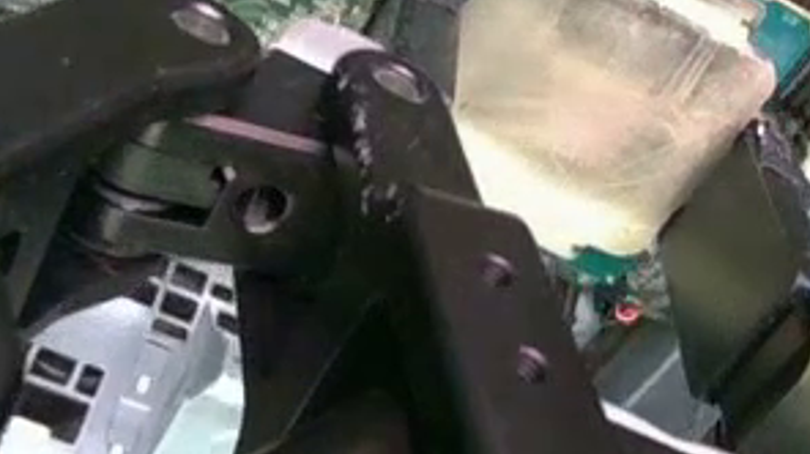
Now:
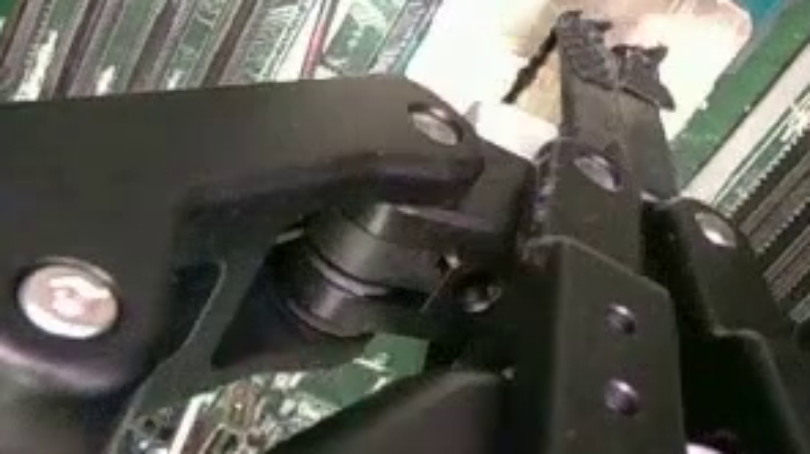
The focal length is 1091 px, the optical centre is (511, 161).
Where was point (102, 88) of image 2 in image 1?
out of view
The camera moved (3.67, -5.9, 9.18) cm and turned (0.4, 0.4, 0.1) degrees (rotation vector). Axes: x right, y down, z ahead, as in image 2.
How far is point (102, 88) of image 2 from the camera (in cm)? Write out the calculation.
Same point in image 1: out of view, so can't triangulate
Estimated depth ~ 17.7 cm
